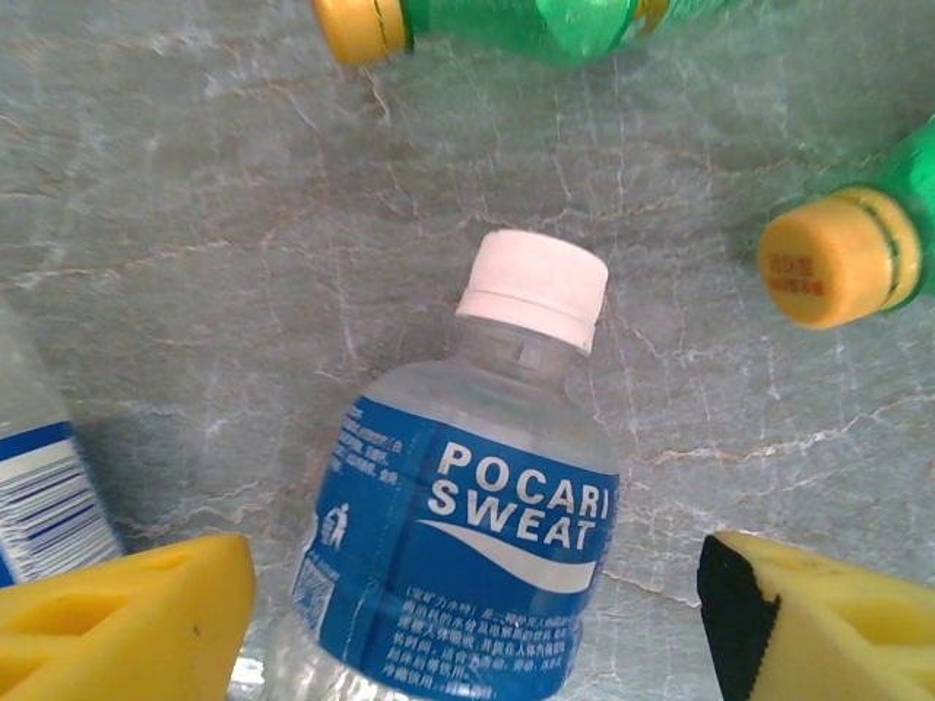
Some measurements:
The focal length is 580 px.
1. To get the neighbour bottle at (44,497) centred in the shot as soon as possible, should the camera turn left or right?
left
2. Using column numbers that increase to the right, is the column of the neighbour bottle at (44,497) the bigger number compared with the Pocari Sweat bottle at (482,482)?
no
